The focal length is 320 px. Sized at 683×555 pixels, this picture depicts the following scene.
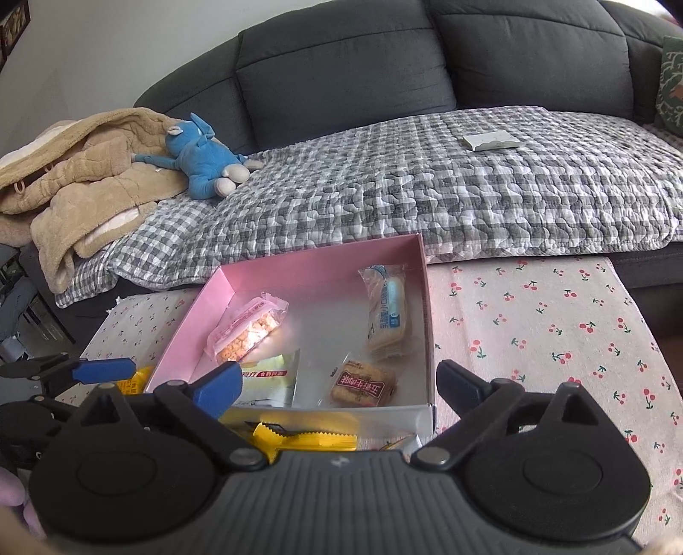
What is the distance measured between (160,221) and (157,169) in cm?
31.0

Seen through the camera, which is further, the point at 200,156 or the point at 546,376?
the point at 200,156

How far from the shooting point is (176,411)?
7.1 cm

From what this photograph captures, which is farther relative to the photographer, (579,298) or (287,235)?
(287,235)

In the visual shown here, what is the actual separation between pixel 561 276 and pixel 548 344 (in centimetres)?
9.9

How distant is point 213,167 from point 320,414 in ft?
2.236

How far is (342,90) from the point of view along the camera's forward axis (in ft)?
2.288

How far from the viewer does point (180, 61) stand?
88.7 cm

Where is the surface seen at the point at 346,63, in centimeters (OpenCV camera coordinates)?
(1.9, -58.7, 67.1)

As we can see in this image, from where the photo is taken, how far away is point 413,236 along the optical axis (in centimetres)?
32.5

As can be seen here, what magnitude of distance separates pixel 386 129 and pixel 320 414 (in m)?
0.643

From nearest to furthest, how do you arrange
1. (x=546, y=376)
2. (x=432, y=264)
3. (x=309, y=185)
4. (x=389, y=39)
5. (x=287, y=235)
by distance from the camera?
(x=546, y=376) < (x=432, y=264) < (x=287, y=235) < (x=309, y=185) < (x=389, y=39)

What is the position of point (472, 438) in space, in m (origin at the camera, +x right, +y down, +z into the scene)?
(0.030, 0.033, 0.061)

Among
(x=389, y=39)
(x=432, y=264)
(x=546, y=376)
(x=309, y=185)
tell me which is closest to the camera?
(x=546, y=376)

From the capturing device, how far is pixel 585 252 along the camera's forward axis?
27.7 centimetres

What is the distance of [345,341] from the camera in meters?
0.299

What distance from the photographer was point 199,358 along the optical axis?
1.081 feet

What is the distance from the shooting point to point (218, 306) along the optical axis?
37.9cm

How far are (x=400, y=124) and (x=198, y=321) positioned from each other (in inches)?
23.31

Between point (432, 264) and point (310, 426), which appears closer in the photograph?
point (310, 426)

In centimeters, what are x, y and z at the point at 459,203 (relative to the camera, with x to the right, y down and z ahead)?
(13.5, -9.7, 33.0)

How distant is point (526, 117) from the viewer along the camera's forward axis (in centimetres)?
51.7

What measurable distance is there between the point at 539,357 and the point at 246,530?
25.9 cm
